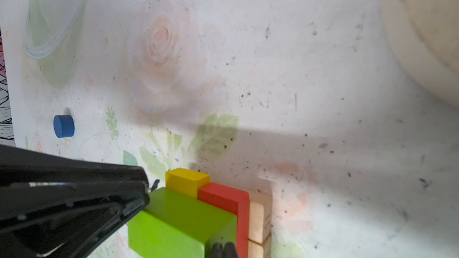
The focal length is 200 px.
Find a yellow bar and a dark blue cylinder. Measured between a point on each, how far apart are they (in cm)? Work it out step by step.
Yellow bar: at (187, 179), depth ≈ 13.3 cm
Dark blue cylinder: at (64, 126), depth ≈ 28.1 cm
Difference across the image ≈ 20.3 cm
Depth difference = 28.1 - 13.3 = 14.8 cm
Distance = √(difference across the image² + depth difference²) = √(20.3² + 14.8²) = 25.1 cm
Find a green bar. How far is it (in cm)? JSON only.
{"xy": [181, 222], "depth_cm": 10.6}
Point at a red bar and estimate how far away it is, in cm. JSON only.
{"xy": [226, 198], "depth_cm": 11.7}
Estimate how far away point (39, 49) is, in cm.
33.0
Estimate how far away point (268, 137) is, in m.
0.130
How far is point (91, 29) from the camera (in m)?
0.235
